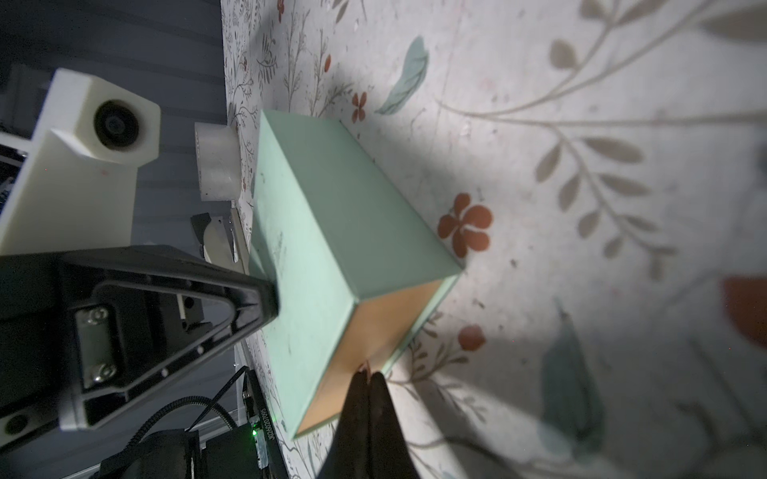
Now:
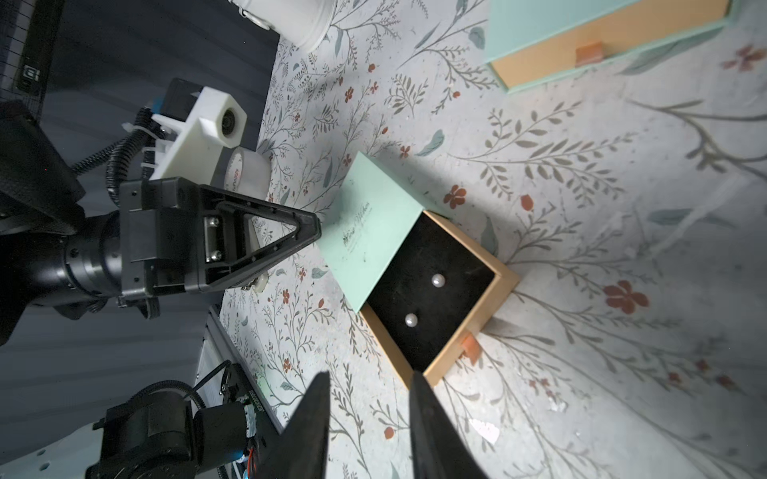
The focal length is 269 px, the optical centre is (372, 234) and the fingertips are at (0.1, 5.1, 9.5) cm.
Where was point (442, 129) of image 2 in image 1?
[422, 34]
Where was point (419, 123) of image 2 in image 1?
[376, 31]
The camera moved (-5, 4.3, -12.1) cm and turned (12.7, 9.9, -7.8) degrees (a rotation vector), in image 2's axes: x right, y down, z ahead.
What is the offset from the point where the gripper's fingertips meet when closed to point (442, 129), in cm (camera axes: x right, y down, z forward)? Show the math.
Same point in image 1: (422, 34)
Lens distortion: small
Without the rotation = (422, 34) rotated by (-12.7, -9.9, 7.8) degrees = (391, 122)
Shift in x = 391 - 442 = -51 px
Pixels from centre = 391 - 372 = 19 px
Depth = (focal length * move right - pixels from centre * move ahead) / shift = (269 * (-5) - 19 * (-12.1)) / (-51) = (-1345 - (-229.9)) / (-51) = -1115.1 / (-51) = 21.9 cm
Right of the camera ~ 5.7 cm
Down from the camera ~ -8.0 cm
Offset = (right, down, depth) - fingertips = (5.7, -8.0, 21.9) - (0.1, 5.1, 9.5) = (5.6, -13.1, 12.4) cm
Would closing now pinch that exact spot? no
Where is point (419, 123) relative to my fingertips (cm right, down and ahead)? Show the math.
Same point in image 1: (376, 31)
Lens distortion: small
Without the rotation = (376, 31) rotated by (-12.7, -9.9, 7.8) degrees = (352, 111)
Shift in x = 352 - 419 = -67 px
Pixels from centre = 352 - 372 = -20 px
Depth = (focal length * move right - pixels from centre * move ahead) / shift = (269 * (-5) - (-20) * (-12.1)) / (-67) = (-1345 - 242) / (-67) = -1587 / (-67) = 23.7 cm
Right of the camera ~ 4.2 cm
Down from the camera ~ -9.1 cm
Offset = (right, down, depth) - fingertips = (4.2, -9.1, 23.7) - (0.1, 5.1, 9.5) = (4.1, -14.2, 14.2) cm
Would closing now pinch that exact spot? no
